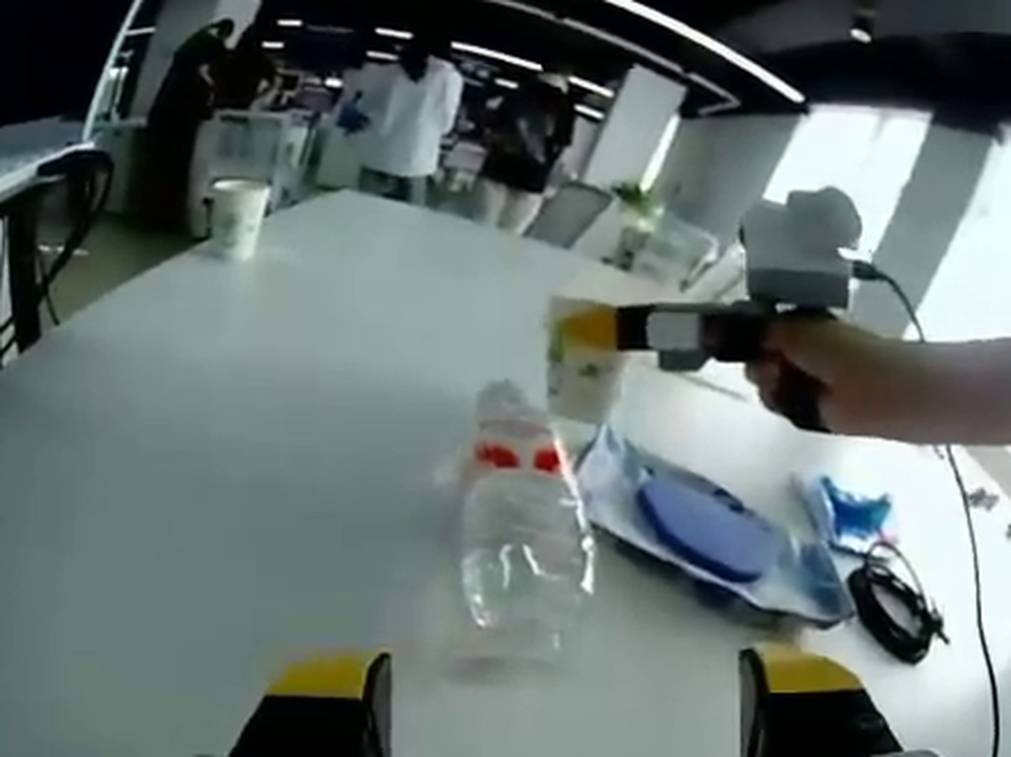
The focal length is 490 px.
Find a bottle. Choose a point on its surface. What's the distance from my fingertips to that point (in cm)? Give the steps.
Where the fingertips would meet: at (541, 639), depth ≈ 12.4 cm
Bottle: at (528, 563), depth ≈ 19.1 cm
Ahead = object depth - fingertip depth = 19.1 - 12.4 = 6.7 cm
Right of the fingertips ≈ -0.6 cm
Down from the fingertips ≈ -0.6 cm
Distance = sqrt(ahead^2 + right^2 + down^2) = sqrt(6.7^2 + (-0.6)^2 + (-0.6)^2) = 6.8 cm
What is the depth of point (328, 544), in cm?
20.6
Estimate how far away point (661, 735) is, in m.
0.185
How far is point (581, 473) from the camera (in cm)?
30.1
